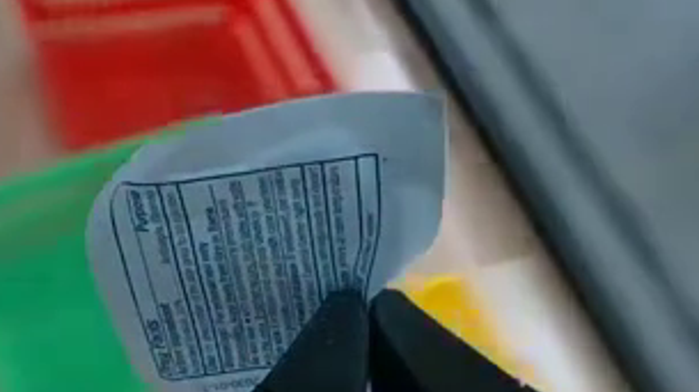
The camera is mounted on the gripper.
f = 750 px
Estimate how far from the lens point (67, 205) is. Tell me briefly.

Point (67, 205) sits about 345 mm away.

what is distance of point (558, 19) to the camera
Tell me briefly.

Roughly 2226 mm.

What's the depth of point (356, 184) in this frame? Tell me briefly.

Point (356, 184) sits about 108 mm away.

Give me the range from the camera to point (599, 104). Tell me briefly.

Point (599, 104) sits about 2103 mm away.

